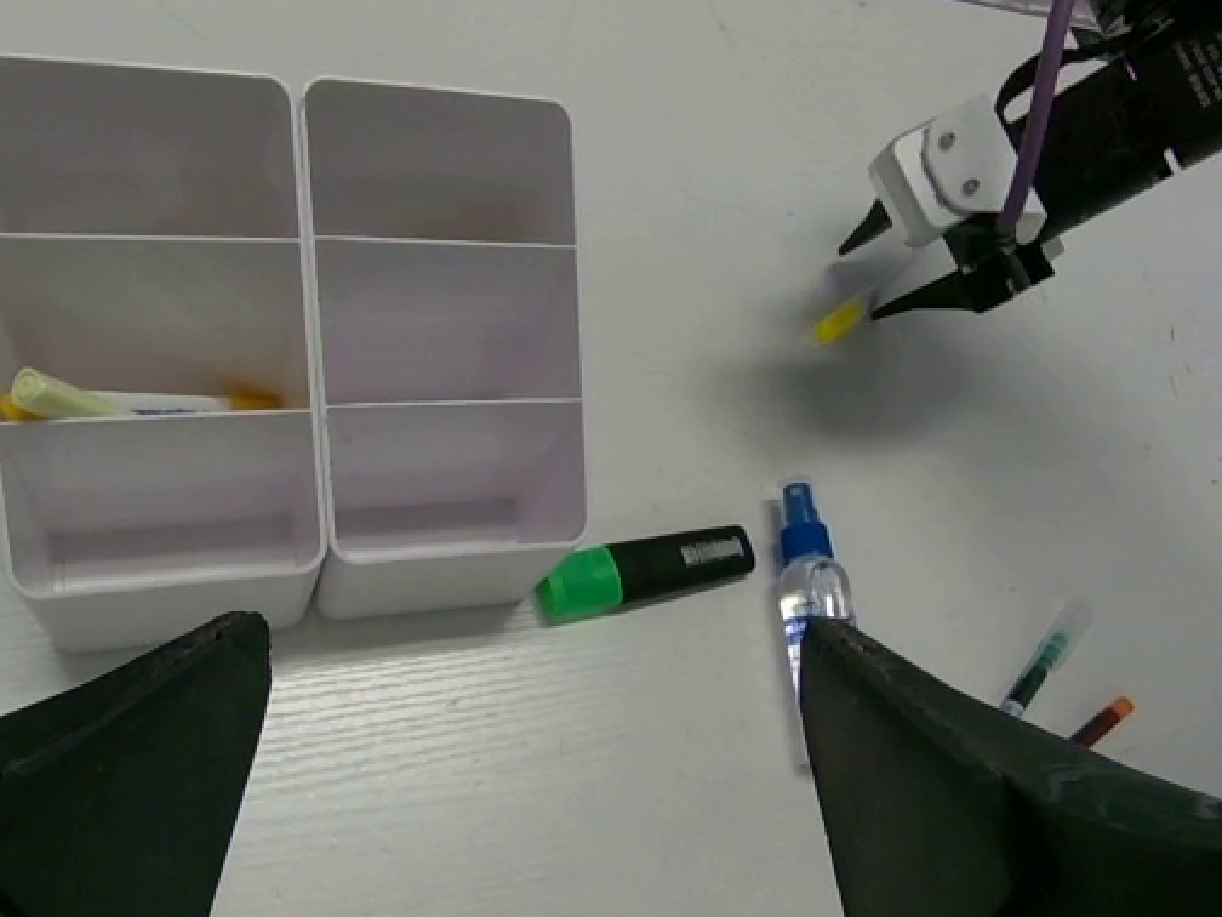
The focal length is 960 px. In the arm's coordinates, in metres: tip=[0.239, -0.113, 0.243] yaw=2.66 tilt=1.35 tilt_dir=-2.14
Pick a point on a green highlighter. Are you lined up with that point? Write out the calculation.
Green highlighter: pixel (607, 578)
Going straight down, the gripper lands at: (334, 833)
Offset right in the picture ≈ 0.101 m
Offset up in the picture ≈ 0.107 m
Picture right, in the arm's axes = (cos(yaw), sin(yaw)) = (cos(2.66), sin(2.66)) = (-0.886, 0.463)
Picture up, in the arm's axes = (-sin(yaw), cos(yaw)) = (-0.463, -0.886)
Move = offset right × picture right + offset up × picture up = 0.101 × (-0.886, 0.463) + 0.107 × (-0.463, -0.886) = (-0.139, -0.048) m
Target = tip + move = (0.239, -0.113) + (-0.139, -0.048) = (0.100, -0.161) m
Distance to move = √((-0.139)² + (-0.048)²) = 0.147 m
Lined up (within 0.02 m)? 0.147 ≥ 0.02, so no
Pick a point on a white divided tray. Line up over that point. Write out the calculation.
White divided tray: pixel (141, 202)
Going straight down, the gripper lands at: (334, 833)
Offset right in the picture ≈ -0.099 m
Offset up in the picture ≈ 0.199 m
Picture right, in the arm's axes = (cos(yaw), sin(yaw)) = (cos(2.66), sin(2.66)) = (-0.886, 0.463)
Picture up, in the arm's axes = (-sin(yaw), cos(yaw)) = (-0.463, -0.886)
Move = offset right × picture right + offset up × picture up = -0.099 × (-0.886, 0.463) + 0.199 × (-0.463, -0.886) = (-0.004, -0.222) m
Target = tip + move = (0.239, -0.113) + (-0.004, -0.222) = (0.235, -0.335) m
Distance to move = √((-0.004)² + (-0.222)²) = 0.222 m
Lined up before the move (within 0.02 m)? 0.222 ≥ 0.02, so no
